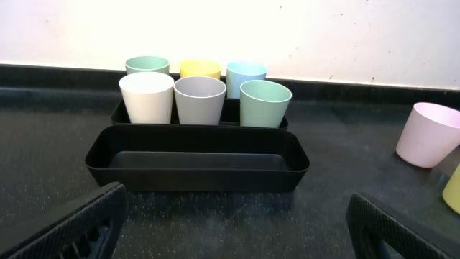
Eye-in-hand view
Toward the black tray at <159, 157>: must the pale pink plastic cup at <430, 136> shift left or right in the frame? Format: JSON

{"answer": "left"}

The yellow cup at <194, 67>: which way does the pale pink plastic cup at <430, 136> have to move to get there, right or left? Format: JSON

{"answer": "left"}

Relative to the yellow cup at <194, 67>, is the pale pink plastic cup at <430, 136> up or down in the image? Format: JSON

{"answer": "down"}

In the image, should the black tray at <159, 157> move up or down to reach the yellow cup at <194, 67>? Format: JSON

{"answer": "up"}

